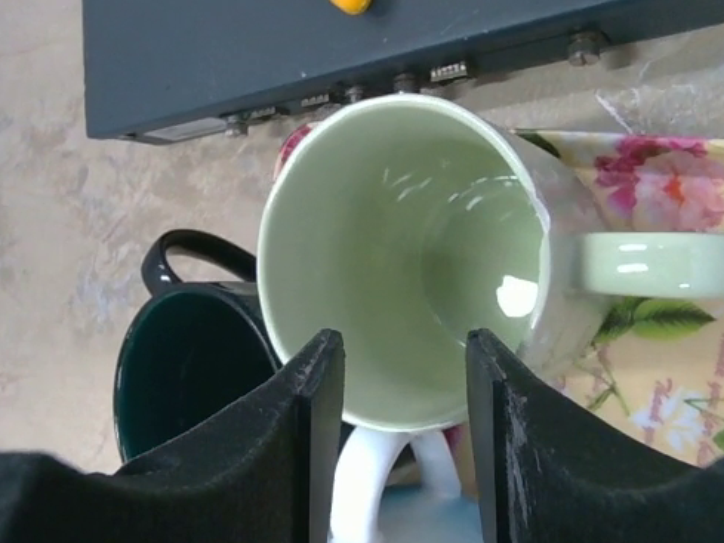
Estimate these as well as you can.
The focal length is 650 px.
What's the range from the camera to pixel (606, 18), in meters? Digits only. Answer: 0.186
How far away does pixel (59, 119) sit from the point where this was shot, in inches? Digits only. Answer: 16.5
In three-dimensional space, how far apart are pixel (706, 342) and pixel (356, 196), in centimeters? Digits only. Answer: 12.2
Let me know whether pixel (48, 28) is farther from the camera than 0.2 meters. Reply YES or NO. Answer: YES
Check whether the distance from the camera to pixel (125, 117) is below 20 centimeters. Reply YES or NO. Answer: NO
